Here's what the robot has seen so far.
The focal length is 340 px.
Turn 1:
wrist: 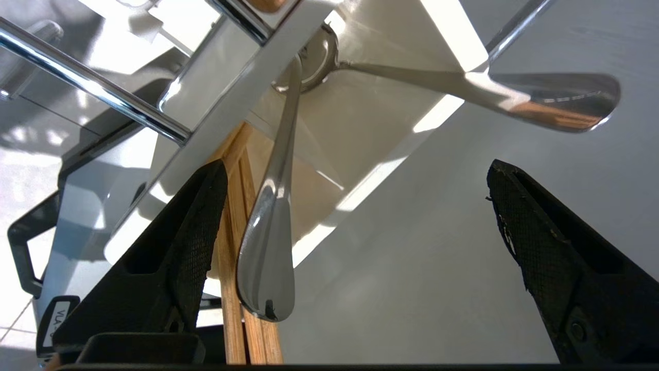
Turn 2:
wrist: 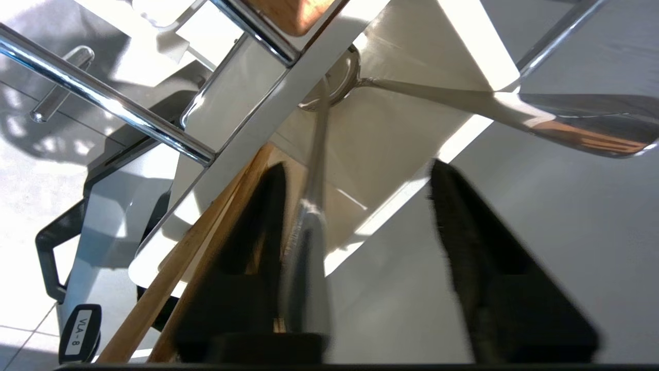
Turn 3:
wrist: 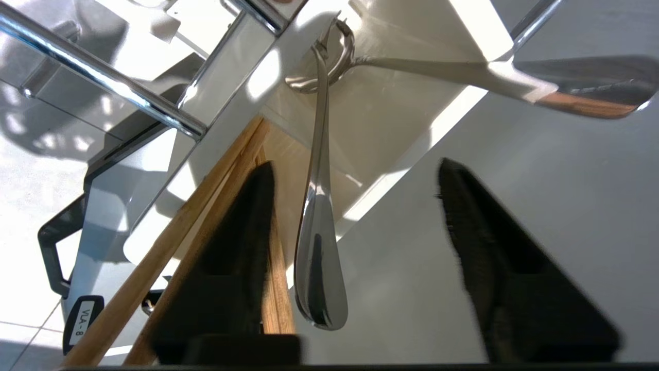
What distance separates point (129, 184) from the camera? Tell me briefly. 477 mm.
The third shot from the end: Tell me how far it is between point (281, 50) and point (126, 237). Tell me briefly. Best guess: 95 mm.
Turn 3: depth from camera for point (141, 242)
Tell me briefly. Somewhere near 134 mm.
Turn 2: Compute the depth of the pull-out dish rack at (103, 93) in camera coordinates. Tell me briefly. 103 mm.
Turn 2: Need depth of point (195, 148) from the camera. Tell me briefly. I'd say 123 mm.
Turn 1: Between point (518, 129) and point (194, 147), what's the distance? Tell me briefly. Just about 161 mm.
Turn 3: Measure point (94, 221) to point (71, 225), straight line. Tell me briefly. roughly 47 mm
